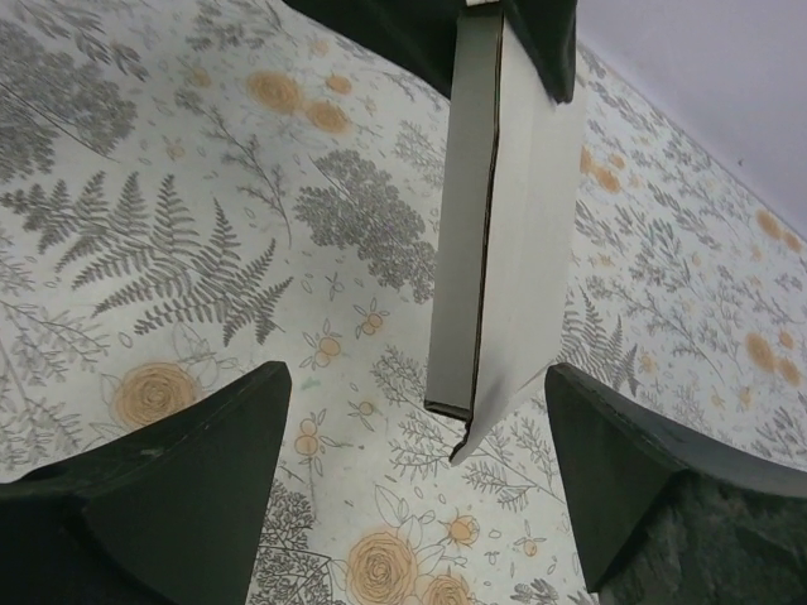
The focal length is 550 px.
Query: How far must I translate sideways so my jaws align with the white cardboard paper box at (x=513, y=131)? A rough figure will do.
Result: 27 millimetres right
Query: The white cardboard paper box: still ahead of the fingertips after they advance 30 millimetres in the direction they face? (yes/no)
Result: yes
